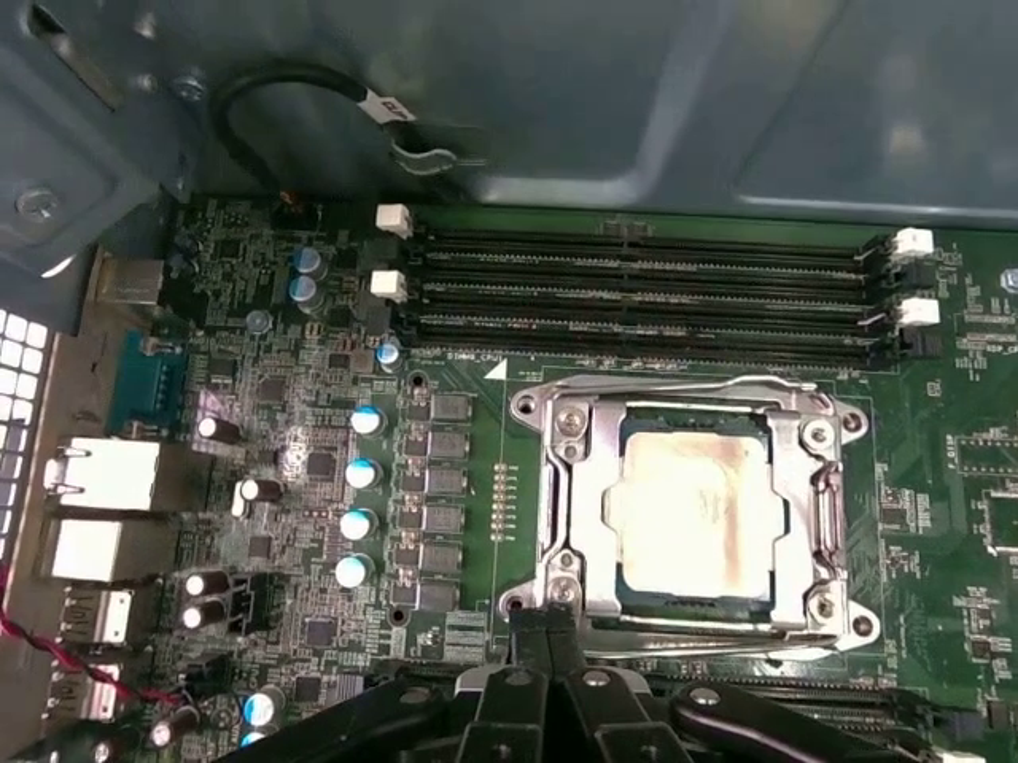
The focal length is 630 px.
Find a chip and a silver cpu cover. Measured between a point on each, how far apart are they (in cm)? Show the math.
Chip: at (309, 684), depth ≈ 16.8 cm
Silver cpu cover: at (716, 515), depth ≈ 16.8 cm
Gap in the image plane ≈ 11.8 cm
Depth gap = 16.8 − 16.8 = 0.0 cm
Total distance = √(gap in the image plane² + depth gap²) = √(11.8² + 0.0²) = 11.8 cm
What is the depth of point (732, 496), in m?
0.169
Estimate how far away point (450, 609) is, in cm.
16.6
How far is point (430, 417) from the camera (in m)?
0.179
